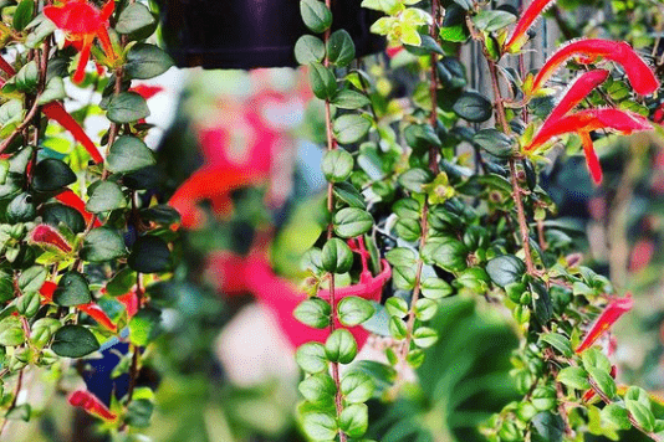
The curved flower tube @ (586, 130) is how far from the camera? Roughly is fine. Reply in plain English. 56 cm, roughly.
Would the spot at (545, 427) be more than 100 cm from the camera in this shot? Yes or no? No.
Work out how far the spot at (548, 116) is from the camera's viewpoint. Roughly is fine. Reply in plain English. 57 cm or so.
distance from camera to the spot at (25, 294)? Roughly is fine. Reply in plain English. 55 cm, roughly.
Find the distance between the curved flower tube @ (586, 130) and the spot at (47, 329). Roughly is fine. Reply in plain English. About 27 cm apart.
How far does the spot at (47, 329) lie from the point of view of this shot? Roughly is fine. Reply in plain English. It's 55 cm away.
